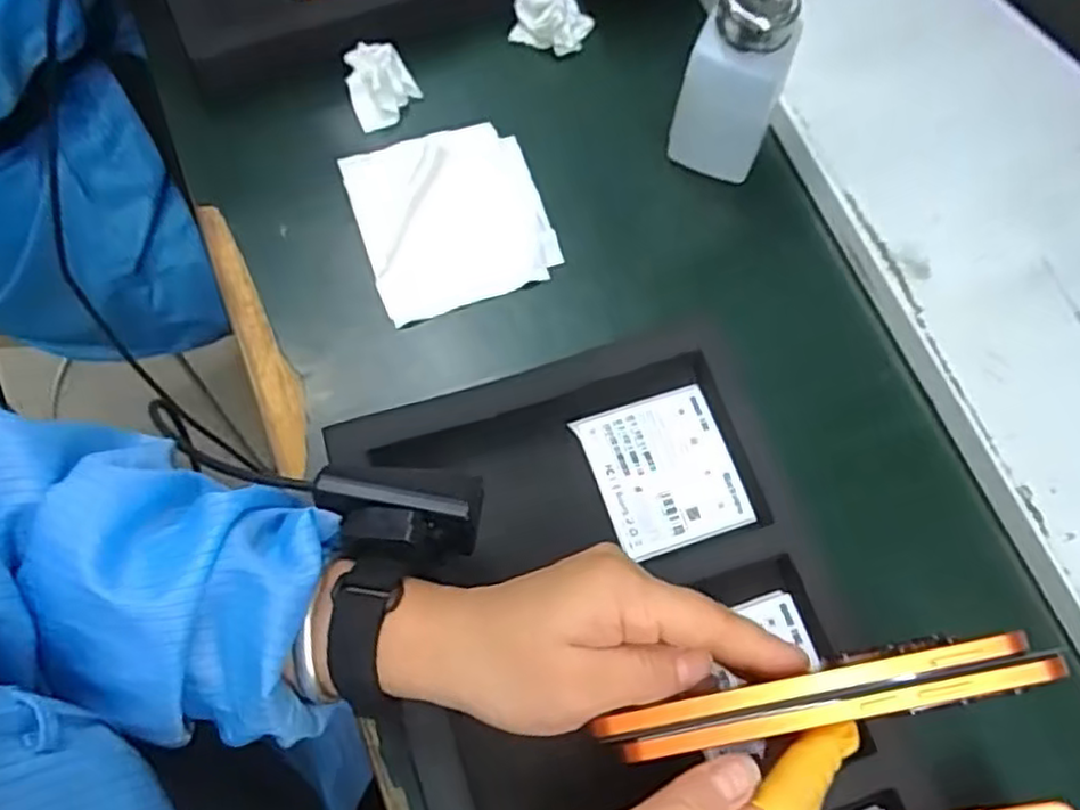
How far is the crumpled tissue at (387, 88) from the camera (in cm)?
48.2
